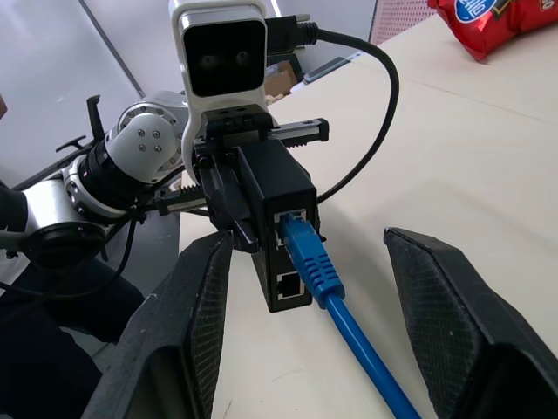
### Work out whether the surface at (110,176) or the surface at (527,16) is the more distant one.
The surface at (527,16)

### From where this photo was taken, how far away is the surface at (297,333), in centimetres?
Approx. 24.9 cm

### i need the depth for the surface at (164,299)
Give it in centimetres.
Approx. 6.7 cm

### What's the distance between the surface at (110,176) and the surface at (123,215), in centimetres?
Approx. 4.4 cm

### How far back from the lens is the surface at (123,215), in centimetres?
Approx. 30.7 cm

